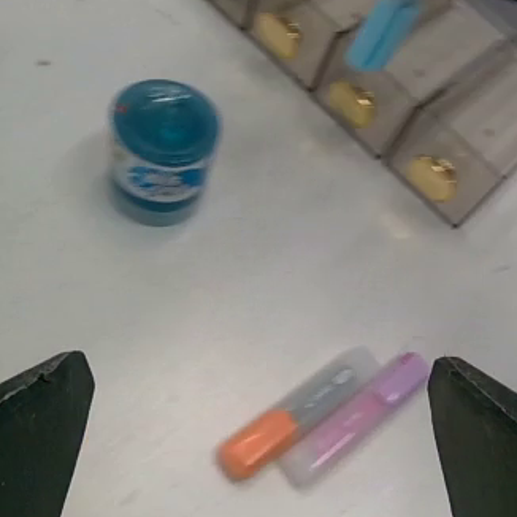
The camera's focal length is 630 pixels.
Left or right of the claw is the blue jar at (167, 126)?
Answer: left
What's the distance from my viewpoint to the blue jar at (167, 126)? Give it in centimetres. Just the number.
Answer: 36.7
